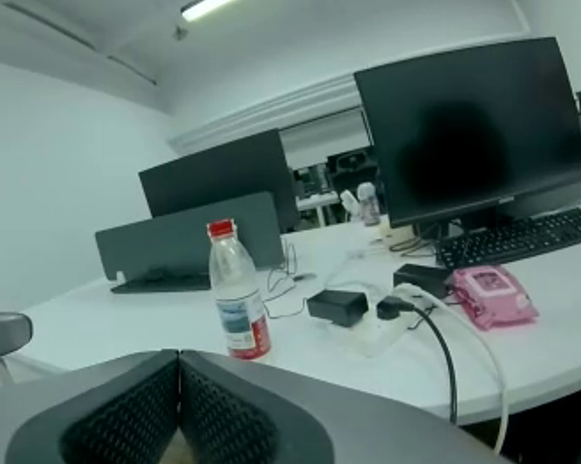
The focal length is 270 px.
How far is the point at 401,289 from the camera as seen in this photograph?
0.445 metres

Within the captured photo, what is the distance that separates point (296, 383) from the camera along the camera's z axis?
0.284 feet

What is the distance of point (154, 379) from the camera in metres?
0.080

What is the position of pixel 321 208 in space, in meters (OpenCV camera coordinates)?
(0.361, -0.272, 3.221)

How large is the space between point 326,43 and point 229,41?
1286 millimetres

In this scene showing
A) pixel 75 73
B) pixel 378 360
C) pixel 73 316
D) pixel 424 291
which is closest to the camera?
pixel 378 360

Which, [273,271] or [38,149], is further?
[38,149]

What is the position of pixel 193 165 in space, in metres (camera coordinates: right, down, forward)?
(-0.359, -0.259, 0.962)

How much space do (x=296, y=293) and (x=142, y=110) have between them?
3.232 metres

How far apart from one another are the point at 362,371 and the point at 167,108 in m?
4.072

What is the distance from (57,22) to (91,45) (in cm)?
50.2

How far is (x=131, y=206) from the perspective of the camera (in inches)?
89.85

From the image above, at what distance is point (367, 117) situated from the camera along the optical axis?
0.610 meters

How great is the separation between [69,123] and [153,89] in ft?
6.422

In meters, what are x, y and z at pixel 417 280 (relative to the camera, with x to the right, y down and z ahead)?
(0.206, 0.077, 0.448)

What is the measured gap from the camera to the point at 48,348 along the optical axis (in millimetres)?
441

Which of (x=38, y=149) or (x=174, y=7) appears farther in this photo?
(x=174, y=7)

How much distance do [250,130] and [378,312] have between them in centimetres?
339.9

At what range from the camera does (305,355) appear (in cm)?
41.5

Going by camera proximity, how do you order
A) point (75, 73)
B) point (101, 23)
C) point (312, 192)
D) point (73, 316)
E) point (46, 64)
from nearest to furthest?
point (73, 316)
point (46, 64)
point (75, 73)
point (101, 23)
point (312, 192)

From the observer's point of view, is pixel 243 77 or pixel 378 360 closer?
pixel 378 360

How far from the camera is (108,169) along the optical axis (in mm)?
2044

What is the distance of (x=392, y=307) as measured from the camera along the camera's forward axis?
1.352ft
